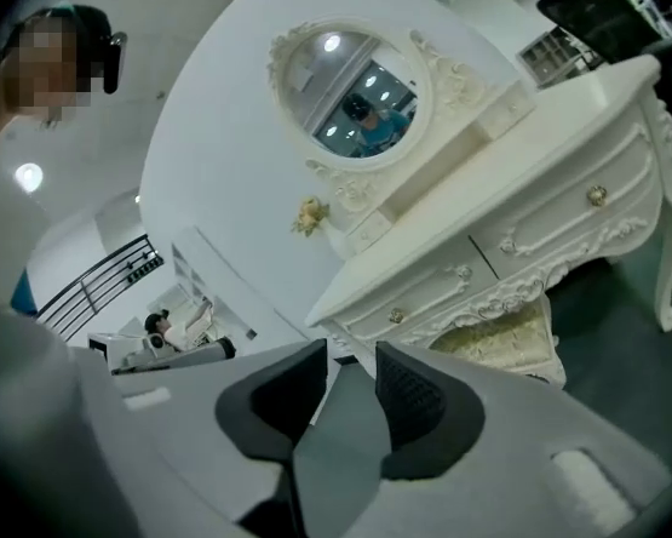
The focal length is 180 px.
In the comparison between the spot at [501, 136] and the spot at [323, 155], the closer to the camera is the spot at [501, 136].
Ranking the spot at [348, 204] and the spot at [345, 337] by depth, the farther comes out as the spot at [348, 204].
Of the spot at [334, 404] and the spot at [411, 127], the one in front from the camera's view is the spot at [411, 127].
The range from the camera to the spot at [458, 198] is 27.8 centimeters.
